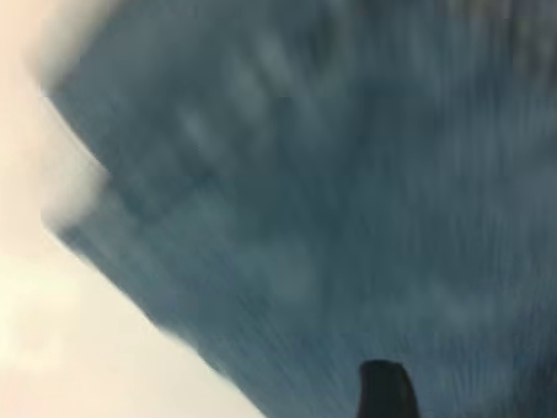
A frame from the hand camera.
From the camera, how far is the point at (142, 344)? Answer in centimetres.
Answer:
Depth: 24.2 centimetres.
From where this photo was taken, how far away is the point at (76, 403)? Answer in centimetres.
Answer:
25.3 centimetres.
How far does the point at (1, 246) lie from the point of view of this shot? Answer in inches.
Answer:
Approximately 9.2 inches.
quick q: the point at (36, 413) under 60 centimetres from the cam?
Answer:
yes
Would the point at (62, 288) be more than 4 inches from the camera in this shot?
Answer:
yes
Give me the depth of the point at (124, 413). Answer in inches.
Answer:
The depth is 9.9 inches.
